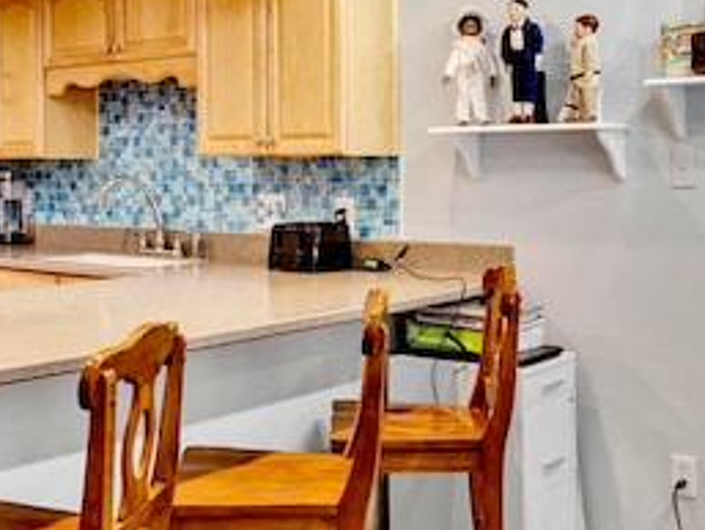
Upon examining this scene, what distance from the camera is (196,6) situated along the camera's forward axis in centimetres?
411

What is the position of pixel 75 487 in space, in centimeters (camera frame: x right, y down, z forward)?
(-59, 47, 244)

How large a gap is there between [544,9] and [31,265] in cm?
217

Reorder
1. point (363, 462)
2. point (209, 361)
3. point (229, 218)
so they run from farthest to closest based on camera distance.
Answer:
point (229, 218) → point (209, 361) → point (363, 462)

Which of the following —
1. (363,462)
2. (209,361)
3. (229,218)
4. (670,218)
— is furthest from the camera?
(229,218)

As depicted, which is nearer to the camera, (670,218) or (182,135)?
(670,218)

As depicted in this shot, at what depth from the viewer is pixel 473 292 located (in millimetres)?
3528

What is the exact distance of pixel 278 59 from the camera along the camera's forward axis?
3.91 m

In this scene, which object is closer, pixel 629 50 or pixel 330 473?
pixel 330 473

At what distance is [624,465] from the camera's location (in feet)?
11.9

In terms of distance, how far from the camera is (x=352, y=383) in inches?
133

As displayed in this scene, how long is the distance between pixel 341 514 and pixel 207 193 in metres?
2.60

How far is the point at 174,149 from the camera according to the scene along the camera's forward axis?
4.69 meters

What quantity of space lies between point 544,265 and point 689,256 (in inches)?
18.1

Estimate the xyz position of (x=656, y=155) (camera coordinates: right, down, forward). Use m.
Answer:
(0.89, -0.33, 3.48)

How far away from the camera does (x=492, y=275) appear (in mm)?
2808

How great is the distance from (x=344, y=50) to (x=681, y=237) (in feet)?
3.92

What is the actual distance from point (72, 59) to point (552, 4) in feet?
6.67

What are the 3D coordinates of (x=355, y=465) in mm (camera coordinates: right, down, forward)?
(1, 369, 2175)

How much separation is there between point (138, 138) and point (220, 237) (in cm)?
67

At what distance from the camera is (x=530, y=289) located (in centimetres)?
375

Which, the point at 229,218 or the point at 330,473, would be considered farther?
the point at 229,218

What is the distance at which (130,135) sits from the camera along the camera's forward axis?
16.0ft
